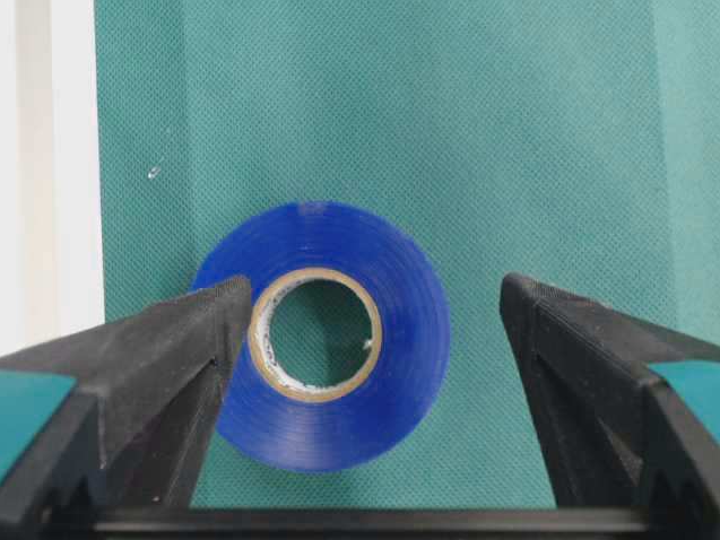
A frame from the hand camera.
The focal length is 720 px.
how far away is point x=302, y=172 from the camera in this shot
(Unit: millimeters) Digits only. 218
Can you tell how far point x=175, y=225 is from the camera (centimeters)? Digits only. 21.8
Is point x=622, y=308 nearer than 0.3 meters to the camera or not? Yep.
